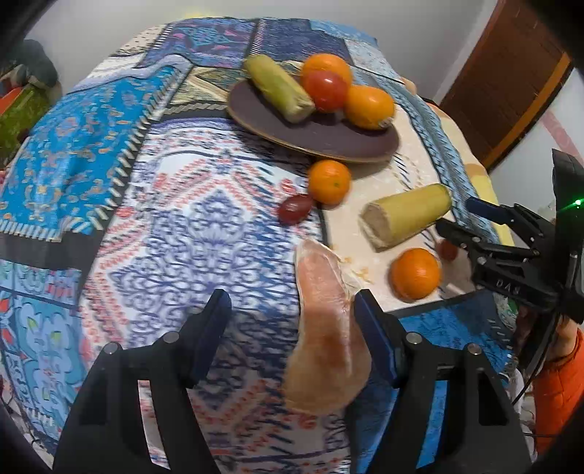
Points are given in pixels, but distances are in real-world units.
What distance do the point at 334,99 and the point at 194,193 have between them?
158mm

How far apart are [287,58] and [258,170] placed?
294 mm

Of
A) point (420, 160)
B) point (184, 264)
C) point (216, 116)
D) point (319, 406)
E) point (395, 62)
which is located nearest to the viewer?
point (319, 406)

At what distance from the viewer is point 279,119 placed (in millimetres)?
204

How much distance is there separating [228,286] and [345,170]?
0.116 m

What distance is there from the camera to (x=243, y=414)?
91mm

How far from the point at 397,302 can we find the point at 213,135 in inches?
8.11

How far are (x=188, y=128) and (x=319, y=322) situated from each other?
19.8 centimetres

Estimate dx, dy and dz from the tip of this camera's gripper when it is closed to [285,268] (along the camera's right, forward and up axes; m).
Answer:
(-0.004, 0.012, 0.013)

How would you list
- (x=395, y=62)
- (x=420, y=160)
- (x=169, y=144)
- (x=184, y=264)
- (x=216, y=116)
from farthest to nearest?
(x=395, y=62)
(x=420, y=160)
(x=216, y=116)
(x=169, y=144)
(x=184, y=264)

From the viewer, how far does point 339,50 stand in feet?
1.148

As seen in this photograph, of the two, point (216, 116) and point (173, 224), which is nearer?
point (173, 224)

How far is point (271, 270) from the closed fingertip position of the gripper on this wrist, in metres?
0.021

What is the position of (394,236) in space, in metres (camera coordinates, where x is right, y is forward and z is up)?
(0.072, 0.146, -0.001)

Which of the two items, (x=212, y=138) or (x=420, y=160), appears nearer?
(x=212, y=138)

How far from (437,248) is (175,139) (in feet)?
0.861

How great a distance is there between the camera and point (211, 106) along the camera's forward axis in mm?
201

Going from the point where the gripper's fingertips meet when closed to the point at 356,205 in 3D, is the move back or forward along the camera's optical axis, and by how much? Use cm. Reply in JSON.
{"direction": "forward", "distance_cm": 4.7}

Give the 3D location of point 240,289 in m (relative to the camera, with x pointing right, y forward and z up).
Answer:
(-0.032, 0.131, -0.033)

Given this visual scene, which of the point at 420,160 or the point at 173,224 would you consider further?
the point at 420,160

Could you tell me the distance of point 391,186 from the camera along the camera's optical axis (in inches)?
7.75

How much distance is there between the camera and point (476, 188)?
24.5 cm

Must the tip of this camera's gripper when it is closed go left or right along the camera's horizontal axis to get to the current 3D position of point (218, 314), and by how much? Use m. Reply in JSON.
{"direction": "left", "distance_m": 0.033}

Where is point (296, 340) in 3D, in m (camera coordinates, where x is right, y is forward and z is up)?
(0.002, 0.119, -0.061)

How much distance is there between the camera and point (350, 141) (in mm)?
211

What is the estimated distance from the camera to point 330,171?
0.156 metres

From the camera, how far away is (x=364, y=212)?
0.549 ft
